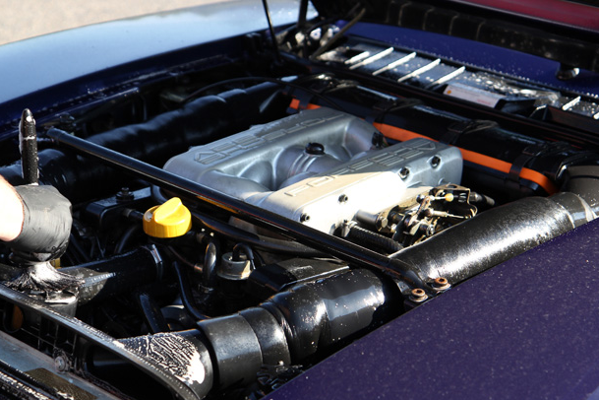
The large black air intake hose near (275, 331) lies at roughly 1.62 m from the camera.
The distance from the camera to the black rubber hose near (515, 227) is 1.79 m.
Measured point to point, the large black air intake hose near (275, 331) and the black rubber hose near (515, 227) are 0.39 m apart.
Between the point at (449, 322) and the point at (410, 154), the one that comes first in depth is the point at (449, 322).
